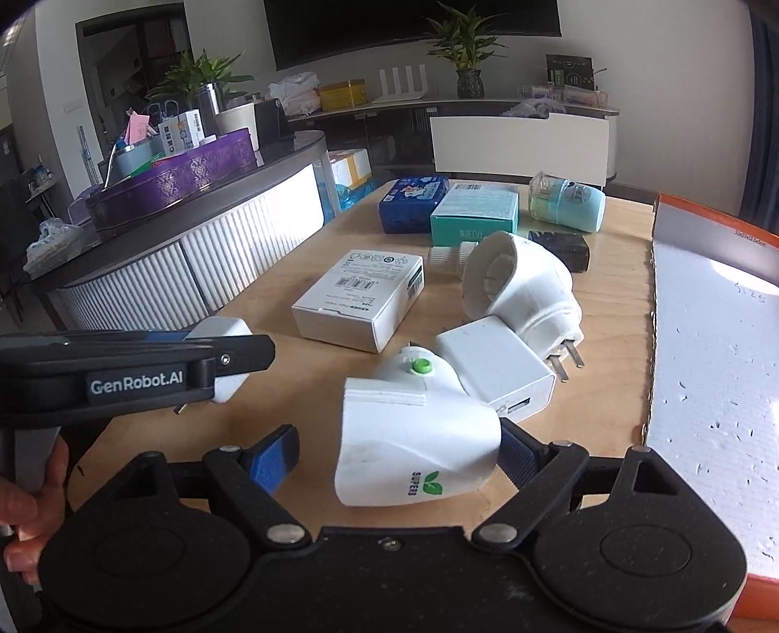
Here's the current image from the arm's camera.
Weighing the blue box at column 409, row 203 against the white carton at column 358, row 304 for camera distance, the nearer is the white carton.
For the white carton at column 358, row 304, the width is 6.1 centimeters.
The vector from the white carton at column 358, row 304 to the teal box at column 474, row 210 has a length of 14.8 centimeters.
